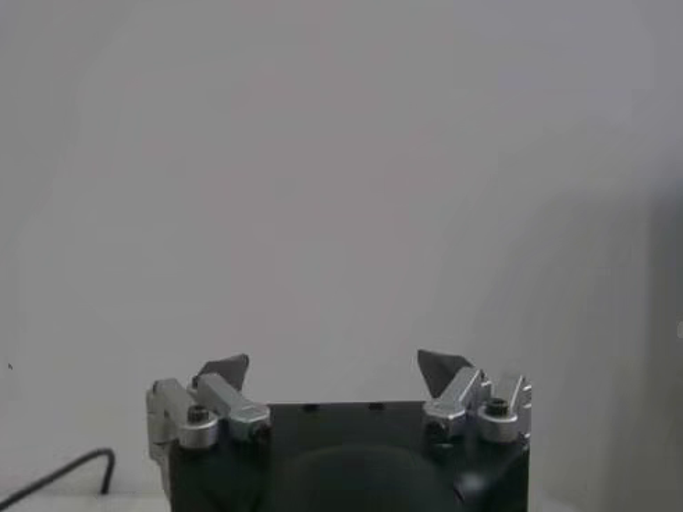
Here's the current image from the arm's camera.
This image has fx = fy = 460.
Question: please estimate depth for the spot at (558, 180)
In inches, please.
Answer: 23 in from the camera.

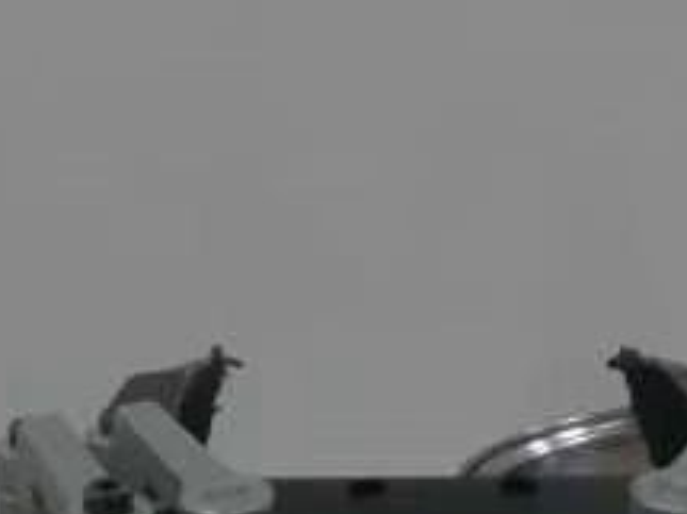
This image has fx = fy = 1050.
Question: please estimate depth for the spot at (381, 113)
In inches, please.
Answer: 28 in from the camera.

